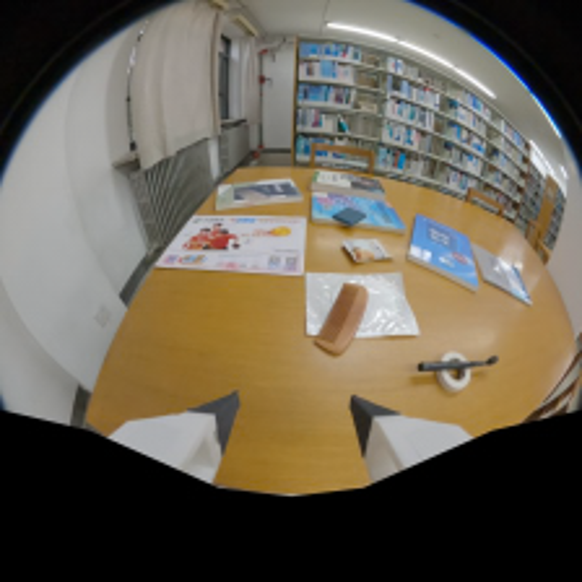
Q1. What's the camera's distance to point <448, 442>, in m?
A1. 0.056 metres or so.

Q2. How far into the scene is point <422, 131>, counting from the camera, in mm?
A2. 1721 millimetres from the camera.

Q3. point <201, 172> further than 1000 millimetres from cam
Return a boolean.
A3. True

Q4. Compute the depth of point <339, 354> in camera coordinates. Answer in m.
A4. 0.305 metres from the camera.

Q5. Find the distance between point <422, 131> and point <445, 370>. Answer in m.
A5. ~2.743 metres

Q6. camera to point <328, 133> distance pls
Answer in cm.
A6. Depth: 194.4 centimetres.

